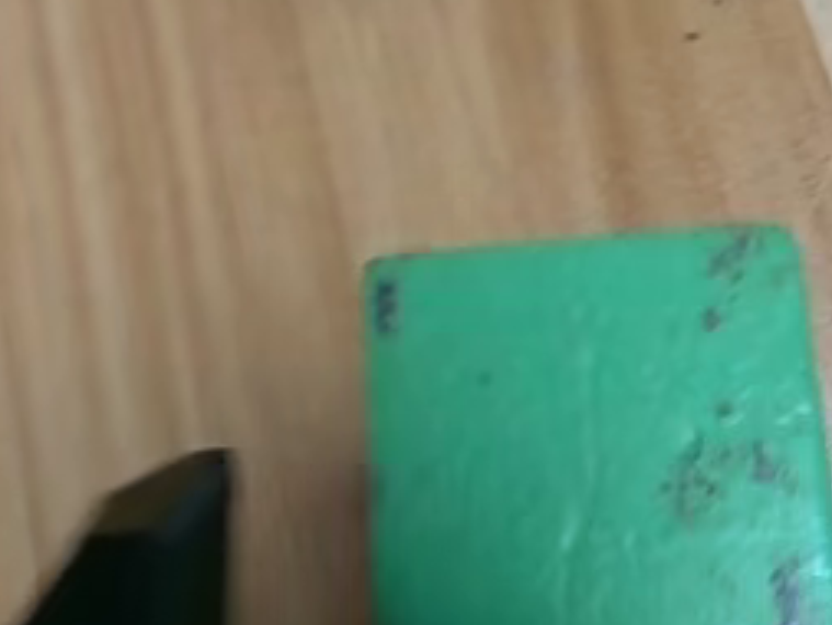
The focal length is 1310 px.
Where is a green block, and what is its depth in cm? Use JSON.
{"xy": [603, 475], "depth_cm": 11.5}
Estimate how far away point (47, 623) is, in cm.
9.1
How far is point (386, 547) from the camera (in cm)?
11.5
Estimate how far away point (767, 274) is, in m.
0.118
